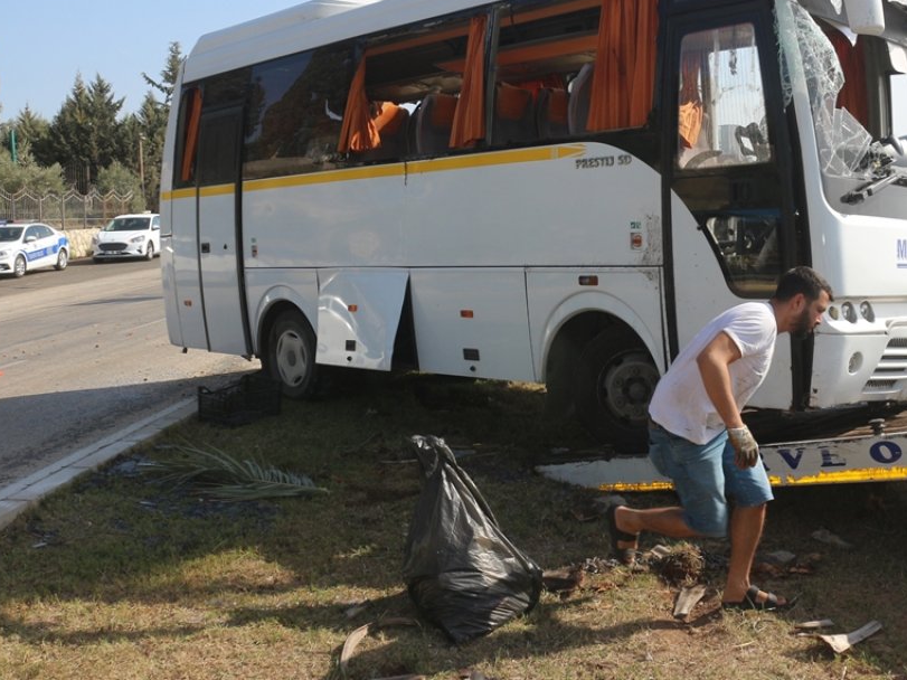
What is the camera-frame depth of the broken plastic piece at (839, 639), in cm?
487.1
